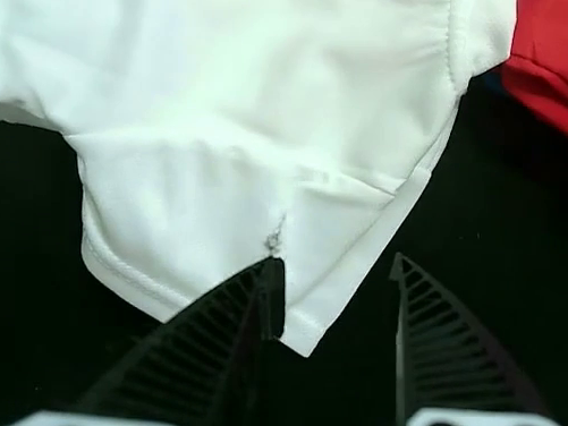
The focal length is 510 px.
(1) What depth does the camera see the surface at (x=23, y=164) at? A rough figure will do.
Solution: About 0.23 m from the camera.
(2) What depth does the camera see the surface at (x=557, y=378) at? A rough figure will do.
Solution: About 0.26 m from the camera.
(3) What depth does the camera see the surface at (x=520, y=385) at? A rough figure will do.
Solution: About 0.09 m from the camera.
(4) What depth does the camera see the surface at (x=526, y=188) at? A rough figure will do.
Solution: About 0.25 m from the camera.
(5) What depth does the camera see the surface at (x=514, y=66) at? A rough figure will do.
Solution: About 0.20 m from the camera.
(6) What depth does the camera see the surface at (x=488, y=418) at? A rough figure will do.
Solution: About 0.08 m from the camera.
